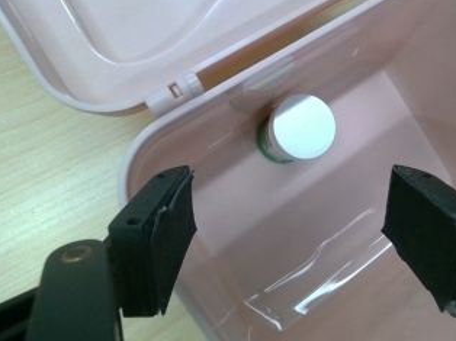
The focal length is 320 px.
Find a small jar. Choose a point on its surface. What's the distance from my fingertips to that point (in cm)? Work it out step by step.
Where the fingertips would meet: pixel (285, 187), depth ~ 11.4 cm
Small jar: pixel (295, 135), depth ~ 19.0 cm
Forward = object depth - fingertip depth = 19.0 - 11.4 = 7.6 cm
Right of the fingertips ~ 1.2 cm
Down from the fingertips ~ -2.6 cm
Total distance = sqrt(forward**2 + right**2 + down**2) = sqrt(7.6**2 + 1.2**2 + (-2.6)**2) = 8.1 cm
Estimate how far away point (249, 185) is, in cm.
23.7
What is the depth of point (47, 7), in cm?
12.6
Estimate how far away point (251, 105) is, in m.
0.24
